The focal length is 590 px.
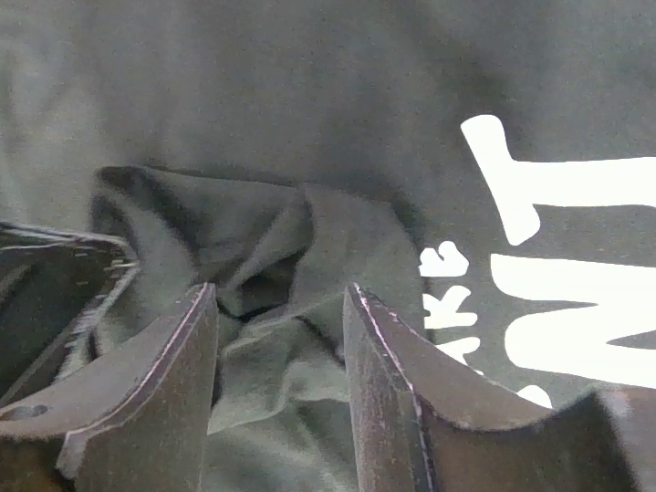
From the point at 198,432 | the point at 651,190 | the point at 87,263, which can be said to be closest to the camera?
the point at 198,432

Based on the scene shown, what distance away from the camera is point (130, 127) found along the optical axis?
0.20 metres

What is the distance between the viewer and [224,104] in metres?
0.18

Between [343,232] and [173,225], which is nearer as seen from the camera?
[343,232]

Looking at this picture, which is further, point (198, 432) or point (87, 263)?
point (87, 263)

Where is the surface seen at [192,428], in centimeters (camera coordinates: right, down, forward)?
(-2.5, 3.4, 10.8)

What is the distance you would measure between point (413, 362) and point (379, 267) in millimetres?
82

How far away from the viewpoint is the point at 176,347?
100 millimetres

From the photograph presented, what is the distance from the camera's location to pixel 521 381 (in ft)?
0.58

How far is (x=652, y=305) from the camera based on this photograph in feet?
0.51

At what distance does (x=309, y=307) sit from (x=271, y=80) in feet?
0.23

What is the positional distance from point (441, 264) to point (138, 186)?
0.10 meters

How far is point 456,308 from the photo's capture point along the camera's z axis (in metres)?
0.18

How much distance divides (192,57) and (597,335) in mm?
143

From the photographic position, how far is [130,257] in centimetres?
18.4

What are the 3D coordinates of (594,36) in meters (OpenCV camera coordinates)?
(0.061, -0.048, 0.139)

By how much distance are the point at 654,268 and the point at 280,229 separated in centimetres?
10.0

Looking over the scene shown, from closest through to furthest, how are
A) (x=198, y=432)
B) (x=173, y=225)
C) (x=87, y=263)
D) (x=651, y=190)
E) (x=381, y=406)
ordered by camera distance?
(x=381, y=406) < (x=198, y=432) < (x=651, y=190) < (x=87, y=263) < (x=173, y=225)

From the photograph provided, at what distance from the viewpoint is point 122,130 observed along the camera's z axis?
8.03 inches

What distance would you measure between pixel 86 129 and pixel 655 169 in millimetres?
181

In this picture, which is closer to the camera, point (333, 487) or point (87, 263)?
point (87, 263)

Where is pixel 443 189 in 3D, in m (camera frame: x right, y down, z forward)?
(0.032, -0.016, 0.166)

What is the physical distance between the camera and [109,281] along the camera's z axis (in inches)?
6.83
